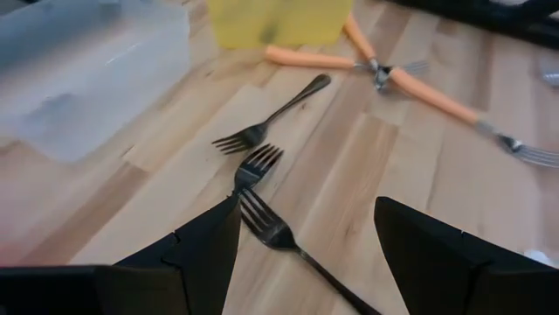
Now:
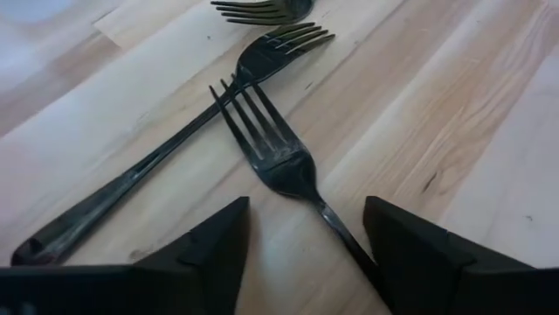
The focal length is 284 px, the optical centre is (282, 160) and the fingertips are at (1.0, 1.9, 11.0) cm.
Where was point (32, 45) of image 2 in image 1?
[79, 177]
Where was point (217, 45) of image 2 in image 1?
[213, 164]
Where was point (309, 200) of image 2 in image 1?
[292, 249]
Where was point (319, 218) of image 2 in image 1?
[298, 258]
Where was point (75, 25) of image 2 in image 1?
[108, 160]
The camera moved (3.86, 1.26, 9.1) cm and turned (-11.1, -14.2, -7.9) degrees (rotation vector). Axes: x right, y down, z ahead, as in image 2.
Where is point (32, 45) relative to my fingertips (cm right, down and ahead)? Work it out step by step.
In image 1: (79, 177)
Lens distortion: small
Corrected for the turn = (79, 177) rotated by (11.1, 14.2, 7.9) degrees = (172, 102)
Shift in x = 172 - 32 = 140 px
Pixels from centre = 172 - 282 = -110 px
Depth = (focal length * move right - pixels from centre * move ahead) / shift = (284 * 3.86 - (-110) * 9.1) / 140 = (1096.24 - (-1001)) / 140 = 2097.24 / 140 = 15.0 cm
Right of the camera: about -13.4 cm
Down from the camera: about -6.2 cm
From the fingertips = (right, down, depth) - fingertips = (-13.4, -6.2, 15.0) - (1.0, 1.9, 11.0) = (-14.4, -8.1, 4.0) cm
Is that point where the fingertips would close? no
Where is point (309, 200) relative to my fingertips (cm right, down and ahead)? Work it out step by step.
In image 1: (292, 249)
Lens distortion: small
Corrected for the turn = (292, 249) rotated by (11.1, 14.2, 7.9) degrees = (354, 199)
Shift in x = 354 - 309 = 45 px
Pixels from centre = 354 - 282 = 72 px
Depth = (focal length * move right - pixels from centre * move ahead) / shift = (284 * 3.86 - 72 * 9.1) / 45 = (1096.24 - 655.2) / 45 = 441.04 / 45 = 9.8 cm
Right of the camera = (x - centre x) * depth / focal length = (309 - 282) * 9.8 / 284 = 0.9 cm
Down from the camera = (y - centre y) * depth / focal length = (200 - 160) * 9.8 / 284 = 1.4 cm
From the fingertips = (right, down, depth) - fingertips = (0.9, 1.4, 9.8) - (1.0, 1.9, 11.0) = (-0.1, -0.5, -1.2) cm
Is that point where the fingertips would close? yes
